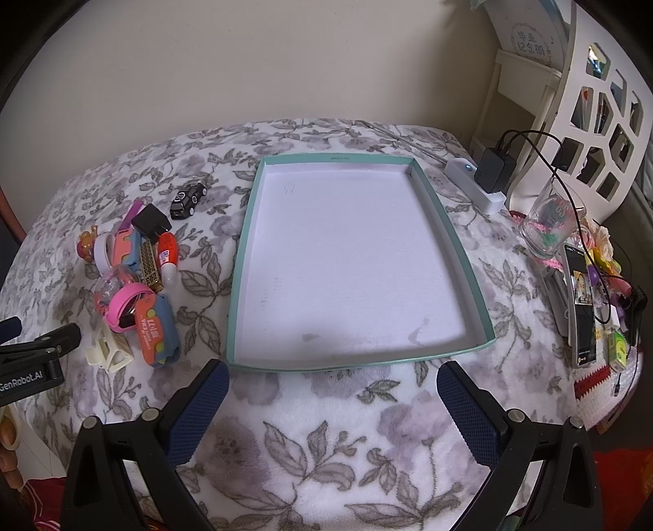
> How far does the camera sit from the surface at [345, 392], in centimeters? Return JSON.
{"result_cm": 19.1}
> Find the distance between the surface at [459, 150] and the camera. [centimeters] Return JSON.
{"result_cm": 43.0}
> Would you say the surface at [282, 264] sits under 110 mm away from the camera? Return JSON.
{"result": false}
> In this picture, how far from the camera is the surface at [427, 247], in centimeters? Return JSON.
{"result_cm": 27.2}
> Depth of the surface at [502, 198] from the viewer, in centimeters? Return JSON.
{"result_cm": 30.3}
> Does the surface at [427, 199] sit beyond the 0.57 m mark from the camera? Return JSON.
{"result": false}
